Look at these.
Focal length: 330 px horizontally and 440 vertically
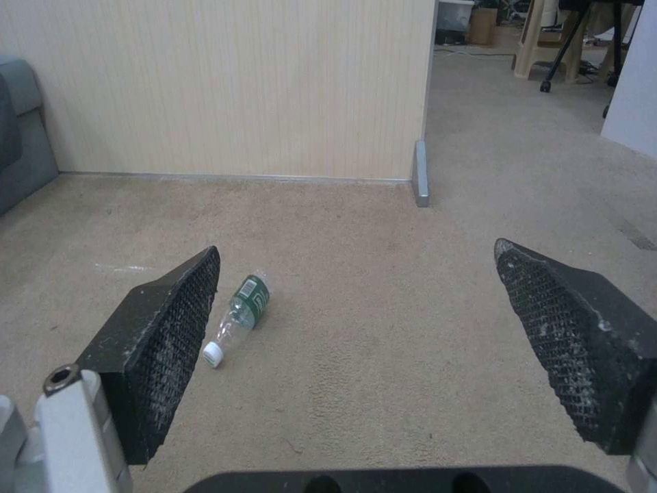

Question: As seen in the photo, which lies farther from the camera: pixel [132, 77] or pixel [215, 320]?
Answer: Pixel [132, 77].

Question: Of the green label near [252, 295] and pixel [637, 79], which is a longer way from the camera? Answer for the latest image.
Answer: Pixel [637, 79].

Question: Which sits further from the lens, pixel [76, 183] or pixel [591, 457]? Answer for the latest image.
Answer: Pixel [76, 183].

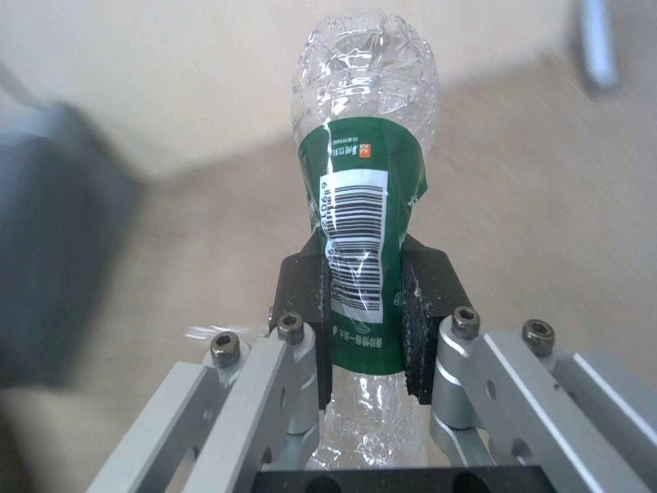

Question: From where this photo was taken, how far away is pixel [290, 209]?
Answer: 84.5 cm.

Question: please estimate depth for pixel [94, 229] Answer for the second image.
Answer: 89.5 cm.

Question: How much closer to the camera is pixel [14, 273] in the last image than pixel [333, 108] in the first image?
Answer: 29.3 cm.

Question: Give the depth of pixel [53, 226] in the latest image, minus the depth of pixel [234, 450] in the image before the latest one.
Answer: 32.8 cm.

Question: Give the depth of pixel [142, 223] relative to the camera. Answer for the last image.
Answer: 104.5 cm.

